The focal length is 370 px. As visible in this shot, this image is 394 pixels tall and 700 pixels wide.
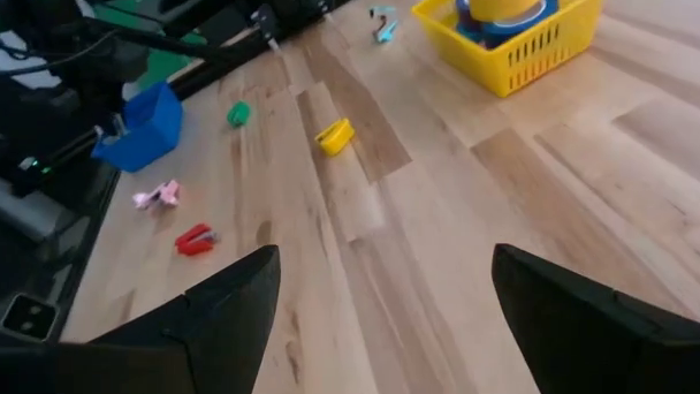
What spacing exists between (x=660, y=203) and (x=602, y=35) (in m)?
0.19

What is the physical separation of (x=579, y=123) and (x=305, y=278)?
0.789 ft

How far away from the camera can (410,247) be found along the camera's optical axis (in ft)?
0.89

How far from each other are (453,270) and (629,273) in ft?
0.32

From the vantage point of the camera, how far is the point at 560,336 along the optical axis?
3.02 inches

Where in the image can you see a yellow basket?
[523, 50]

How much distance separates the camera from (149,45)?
2.047 ft

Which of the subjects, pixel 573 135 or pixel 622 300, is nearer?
pixel 622 300

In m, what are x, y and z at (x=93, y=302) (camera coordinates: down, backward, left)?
(0.115, -0.407, 0.279)

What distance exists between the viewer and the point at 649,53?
288 mm

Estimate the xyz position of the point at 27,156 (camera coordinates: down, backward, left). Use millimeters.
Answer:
(-81, -742, 641)

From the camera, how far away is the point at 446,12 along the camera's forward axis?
39.7cm

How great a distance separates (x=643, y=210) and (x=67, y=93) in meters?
0.57

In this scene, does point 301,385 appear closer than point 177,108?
Yes

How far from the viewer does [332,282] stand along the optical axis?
28.3cm

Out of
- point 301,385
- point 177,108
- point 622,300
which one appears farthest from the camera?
point 177,108

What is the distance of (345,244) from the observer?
0.30 meters

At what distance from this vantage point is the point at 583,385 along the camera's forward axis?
0.232 feet
